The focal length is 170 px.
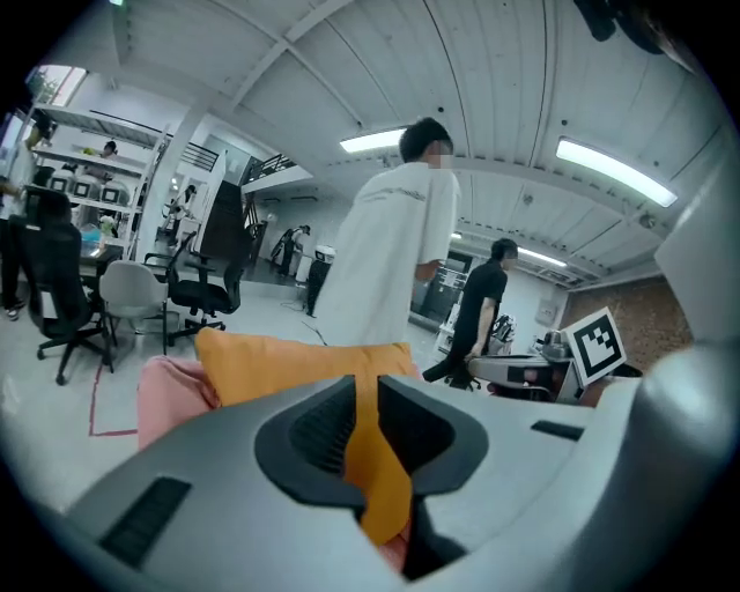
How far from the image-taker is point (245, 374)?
158mm

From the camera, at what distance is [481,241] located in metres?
3.827

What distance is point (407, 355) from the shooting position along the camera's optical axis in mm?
359

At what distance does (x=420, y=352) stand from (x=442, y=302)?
2625 mm

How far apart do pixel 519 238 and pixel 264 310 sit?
200.16 inches

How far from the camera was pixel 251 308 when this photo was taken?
2.477 meters

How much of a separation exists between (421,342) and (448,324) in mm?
1793

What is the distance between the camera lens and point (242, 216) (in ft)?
16.154

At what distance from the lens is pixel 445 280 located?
515.1 centimetres

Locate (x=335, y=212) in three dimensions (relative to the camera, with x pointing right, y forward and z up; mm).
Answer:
(-828, 4206, 2117)

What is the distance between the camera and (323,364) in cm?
23.3

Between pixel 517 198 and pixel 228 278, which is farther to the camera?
pixel 517 198

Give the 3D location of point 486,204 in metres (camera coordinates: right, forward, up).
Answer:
(2.021, 2.451, 1.546)

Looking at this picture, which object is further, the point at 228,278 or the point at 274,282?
the point at 274,282

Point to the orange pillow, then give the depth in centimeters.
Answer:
(289,359), 20.7 centimeters

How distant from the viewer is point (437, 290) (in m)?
5.287

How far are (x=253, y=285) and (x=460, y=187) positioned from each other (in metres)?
3.973

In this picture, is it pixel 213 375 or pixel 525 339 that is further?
pixel 525 339
